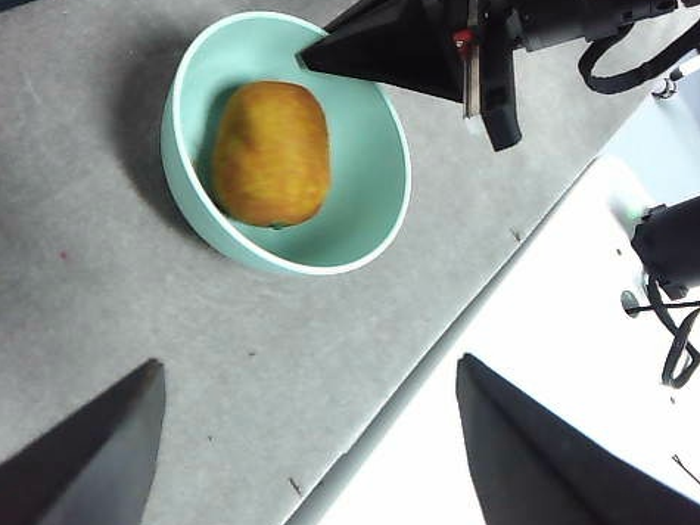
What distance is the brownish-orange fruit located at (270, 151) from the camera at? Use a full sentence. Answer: The depth of the brownish-orange fruit located at (270, 151) is 11.4 in.
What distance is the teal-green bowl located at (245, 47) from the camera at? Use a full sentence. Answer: The depth of the teal-green bowl located at (245, 47) is 12.4 in.
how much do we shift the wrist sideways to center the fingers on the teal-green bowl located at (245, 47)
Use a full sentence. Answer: The left-right offset of the teal-green bowl located at (245, 47) with respect to the end effector is 1.3 in left.
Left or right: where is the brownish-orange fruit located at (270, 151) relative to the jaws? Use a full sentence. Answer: Compared with the jaws, the brownish-orange fruit located at (270, 151) is off to the left.
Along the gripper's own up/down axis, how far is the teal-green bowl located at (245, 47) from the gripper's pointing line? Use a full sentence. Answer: Aligning the fingers with the teal-green bowl located at (245, 47), as seen in the wrist camera, takes a vertical move of 1.3 in up.
